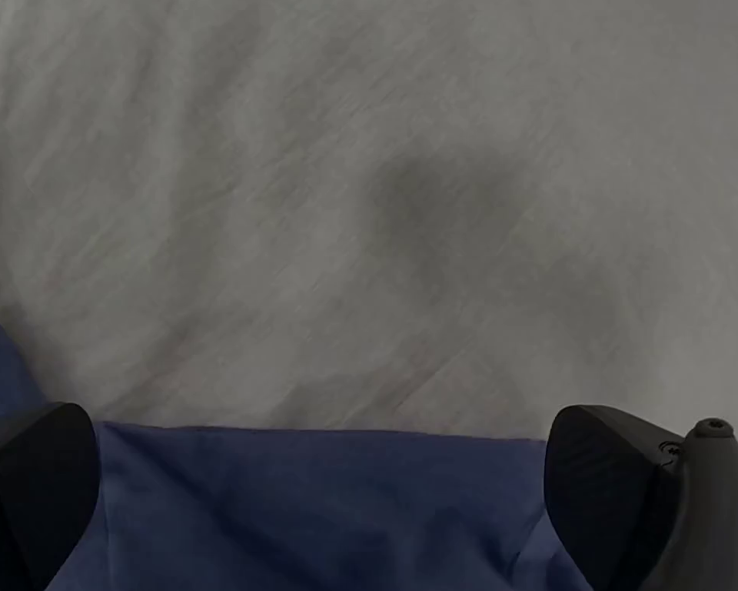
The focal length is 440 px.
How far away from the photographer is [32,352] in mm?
104

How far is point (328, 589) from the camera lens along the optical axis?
11.3 cm

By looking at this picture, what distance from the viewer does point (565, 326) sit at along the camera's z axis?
13.8 centimetres

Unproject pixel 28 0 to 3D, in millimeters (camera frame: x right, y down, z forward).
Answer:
(-138, -113, 110)

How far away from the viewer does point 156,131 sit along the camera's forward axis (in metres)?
0.118

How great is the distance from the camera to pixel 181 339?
11.4cm

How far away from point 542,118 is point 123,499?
0.617ft

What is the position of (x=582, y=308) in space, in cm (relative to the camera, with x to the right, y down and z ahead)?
(7.3, 0.7, 14.0)

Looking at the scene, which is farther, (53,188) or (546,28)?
(546,28)

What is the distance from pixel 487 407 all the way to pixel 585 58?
15.1 centimetres

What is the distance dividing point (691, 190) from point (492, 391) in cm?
13.5

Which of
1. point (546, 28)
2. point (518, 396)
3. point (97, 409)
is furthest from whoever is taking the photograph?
point (546, 28)

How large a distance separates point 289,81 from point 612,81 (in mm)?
142

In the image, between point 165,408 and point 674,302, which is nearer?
point 165,408

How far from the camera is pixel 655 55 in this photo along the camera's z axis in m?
0.173

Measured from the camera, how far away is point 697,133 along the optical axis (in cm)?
17.1

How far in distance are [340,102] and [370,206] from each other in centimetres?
3.7

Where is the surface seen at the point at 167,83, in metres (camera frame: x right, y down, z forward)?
(-0.066, -0.068, 0.120)

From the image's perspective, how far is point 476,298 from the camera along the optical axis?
0.133 metres

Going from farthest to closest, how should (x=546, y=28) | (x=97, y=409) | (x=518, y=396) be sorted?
(x=546, y=28) > (x=518, y=396) > (x=97, y=409)

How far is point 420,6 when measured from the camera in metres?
0.144

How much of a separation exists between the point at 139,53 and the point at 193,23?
0.074ft

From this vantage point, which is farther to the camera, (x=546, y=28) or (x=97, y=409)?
(x=546, y=28)
